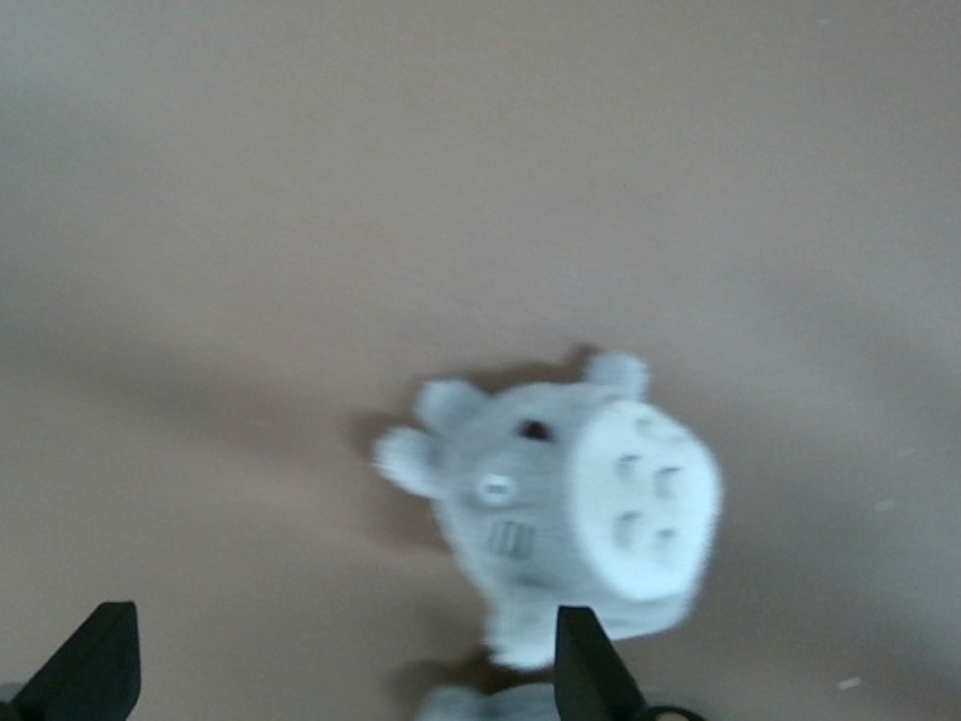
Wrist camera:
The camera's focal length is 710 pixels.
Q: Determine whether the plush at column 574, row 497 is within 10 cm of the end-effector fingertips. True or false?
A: true
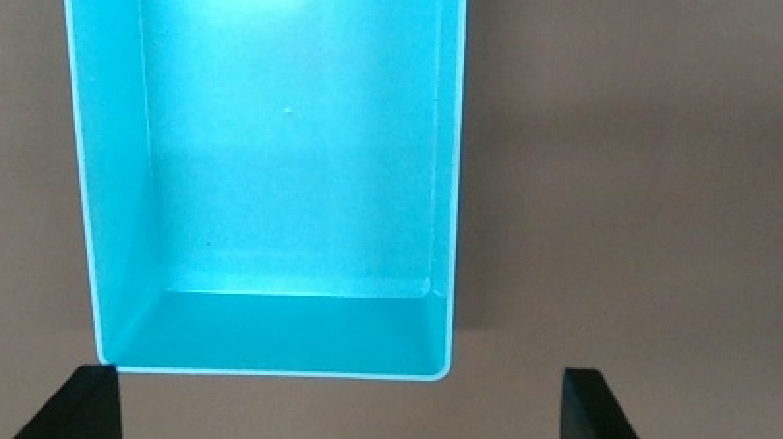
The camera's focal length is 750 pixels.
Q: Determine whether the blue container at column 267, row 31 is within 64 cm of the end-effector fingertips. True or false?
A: true
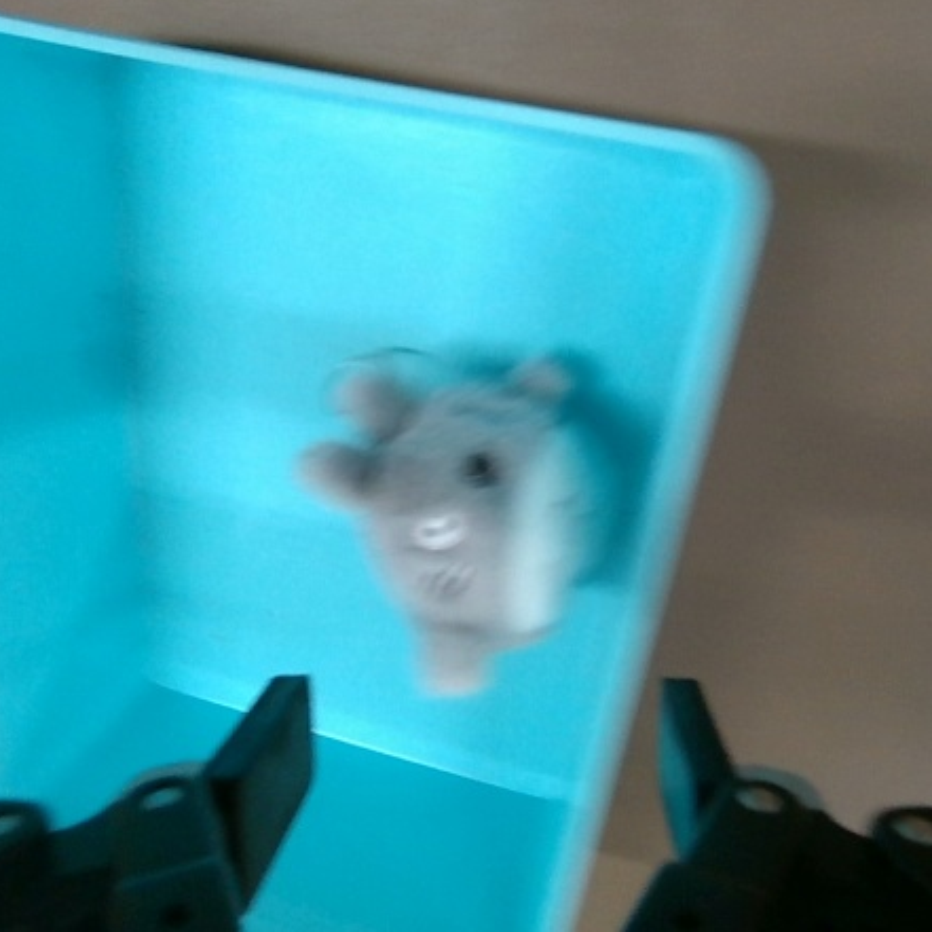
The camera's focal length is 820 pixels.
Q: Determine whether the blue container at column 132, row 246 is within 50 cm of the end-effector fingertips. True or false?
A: true
